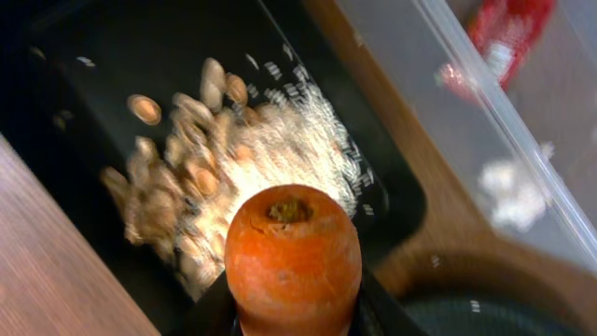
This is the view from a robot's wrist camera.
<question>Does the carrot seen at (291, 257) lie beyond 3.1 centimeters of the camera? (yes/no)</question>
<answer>yes</answer>
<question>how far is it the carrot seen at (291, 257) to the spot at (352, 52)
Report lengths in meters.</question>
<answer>0.206 meters</answer>
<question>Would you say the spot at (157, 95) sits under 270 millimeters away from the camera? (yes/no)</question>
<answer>yes</answer>
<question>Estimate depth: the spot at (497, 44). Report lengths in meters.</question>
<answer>0.224 meters</answer>
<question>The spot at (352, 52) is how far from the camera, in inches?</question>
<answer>9.2 inches</answer>
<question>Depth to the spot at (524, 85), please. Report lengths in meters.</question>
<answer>0.257 meters</answer>
